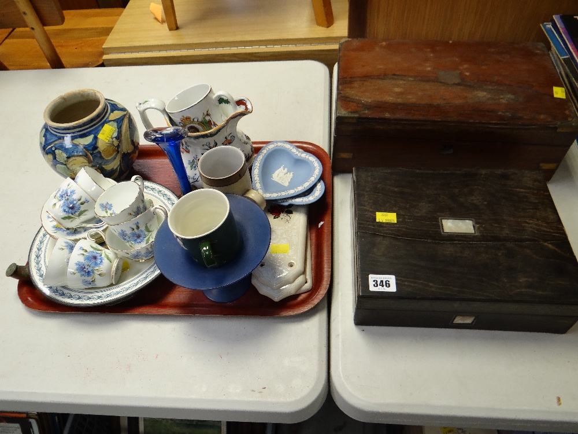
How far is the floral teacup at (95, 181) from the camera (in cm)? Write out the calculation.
Edges: (81, 168), (105, 190)
Physical size ≈ 6.2 cm
Size in the image = √((105 − 81)² + (190 − 168)²) = 33 px
Focal length ≈ 410 px
Depth = focal length × physical size / size in the image = 410 × 6.2 / 33 = 77.0 cm
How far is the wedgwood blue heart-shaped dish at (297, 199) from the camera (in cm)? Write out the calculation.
Edges: (272, 203), (323, 181)
Physical size ≈ 11.2 cm
Size in the image = √((323 − 272)² + (203 − 181)²) = 56 px
Depth = focal length × physical size / size in the image = 410 × 11.2 / 56 = 82.0 cm
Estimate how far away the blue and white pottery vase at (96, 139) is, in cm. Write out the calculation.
Edges: (39, 134), (139, 134)
Physical size ≈ 20.0 cm
Size in the image = 139 − 39 = 100 px
Depth = focal length × physical size / size in the image = 410 × 20.0 / 100 = 82.0 cm
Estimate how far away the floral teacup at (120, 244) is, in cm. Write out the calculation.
Edges: (86, 234), (153, 254)
Physical size ≈ 13.1 cm
Size in the image = √((153 − 86)² + (254 − 234)²) = 70 px
Depth = focal length × physical size / size in the image = 410 × 13.1 / 70 = 76.7 cm
